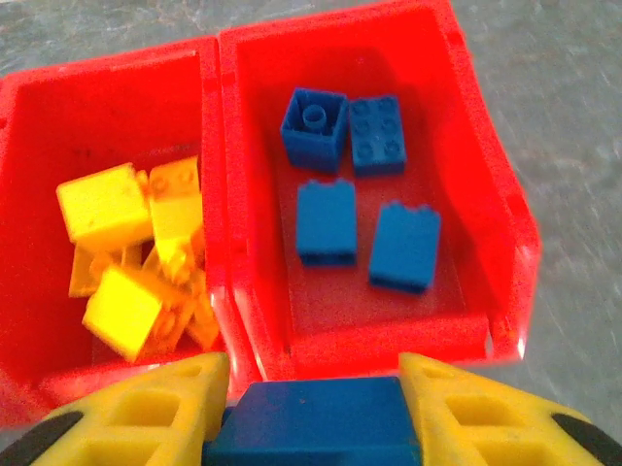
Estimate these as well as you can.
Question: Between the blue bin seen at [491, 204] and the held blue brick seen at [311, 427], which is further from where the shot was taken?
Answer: The blue bin.

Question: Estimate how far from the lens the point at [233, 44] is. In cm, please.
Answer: 19.4 cm.

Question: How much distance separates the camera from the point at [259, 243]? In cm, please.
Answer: 16.6 cm.

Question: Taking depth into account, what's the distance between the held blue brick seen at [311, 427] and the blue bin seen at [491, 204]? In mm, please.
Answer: 123 mm.

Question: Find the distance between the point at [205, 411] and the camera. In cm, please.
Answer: 7.3 cm.

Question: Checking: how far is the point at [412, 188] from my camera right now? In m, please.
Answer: 0.238 m.

